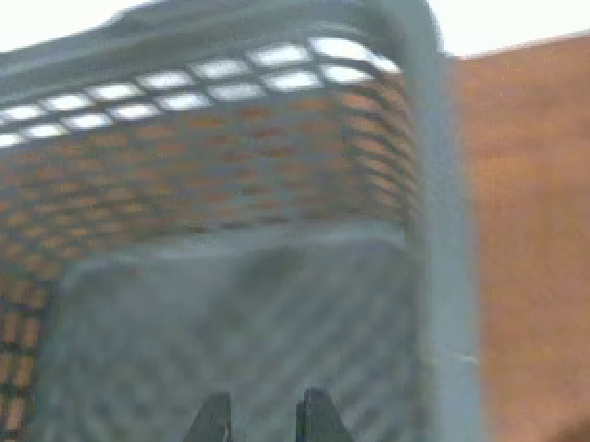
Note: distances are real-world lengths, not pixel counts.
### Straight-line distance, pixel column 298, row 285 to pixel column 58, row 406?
9.4 in

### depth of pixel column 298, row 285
20.3 in

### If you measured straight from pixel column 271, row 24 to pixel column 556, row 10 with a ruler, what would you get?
12.8 in

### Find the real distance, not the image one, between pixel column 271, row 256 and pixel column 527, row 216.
8.3 in

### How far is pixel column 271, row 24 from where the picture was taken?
12.5 in

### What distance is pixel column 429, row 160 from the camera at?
9.6 in

